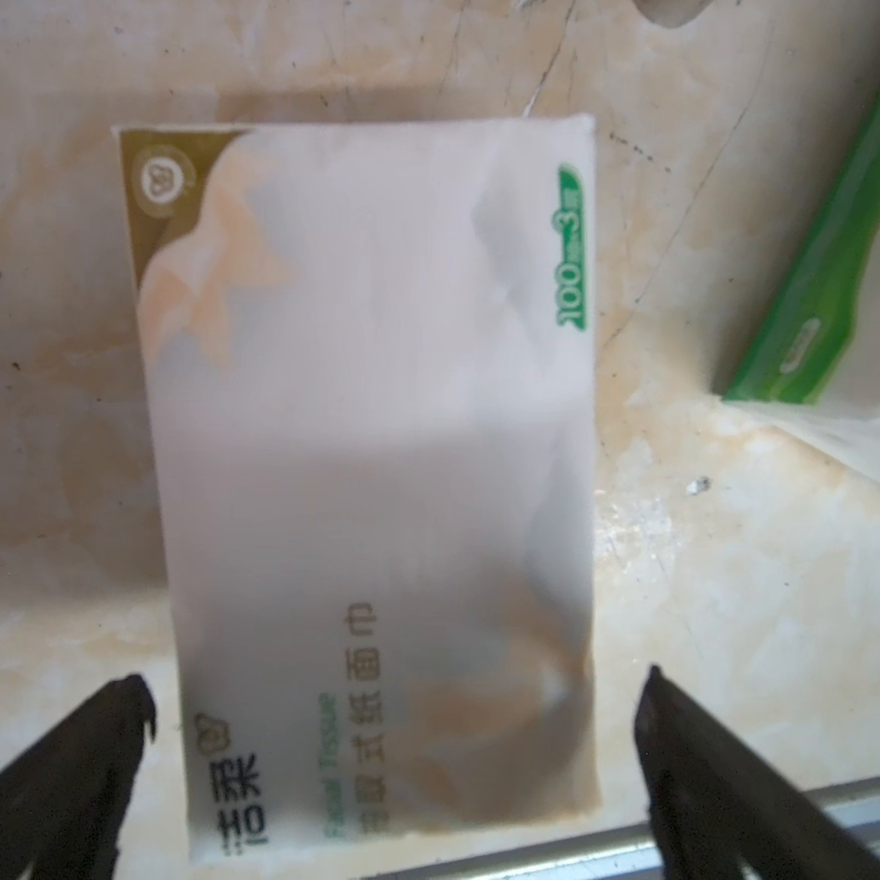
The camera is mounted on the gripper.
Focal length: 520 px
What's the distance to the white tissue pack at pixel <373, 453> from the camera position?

3.7 inches

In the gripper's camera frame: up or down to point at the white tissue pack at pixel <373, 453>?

up

